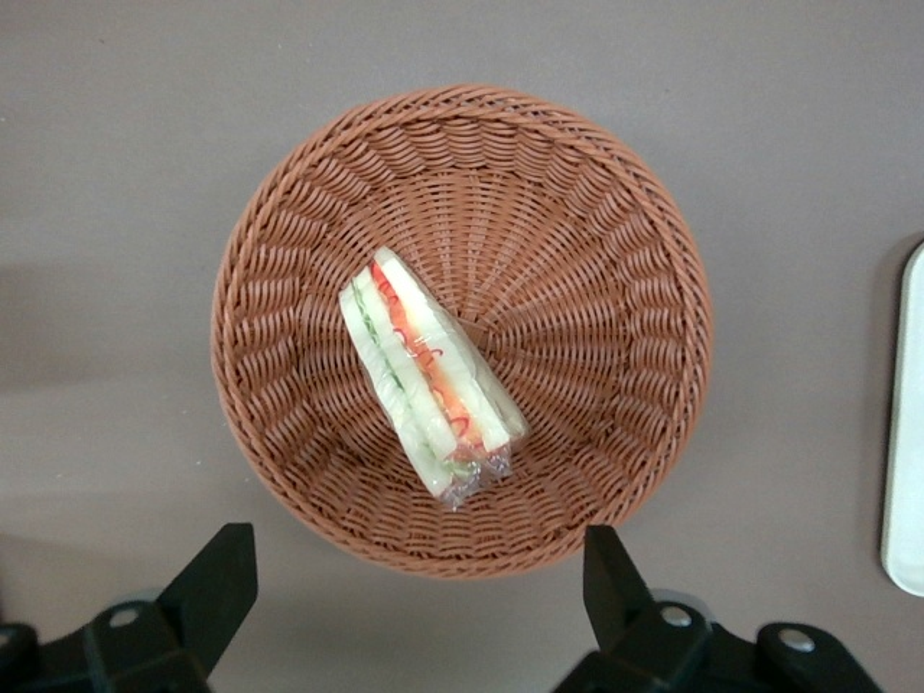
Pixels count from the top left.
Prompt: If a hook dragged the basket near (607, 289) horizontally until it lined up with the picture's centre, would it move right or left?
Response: Left

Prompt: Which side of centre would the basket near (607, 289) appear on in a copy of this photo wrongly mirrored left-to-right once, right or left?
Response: Left

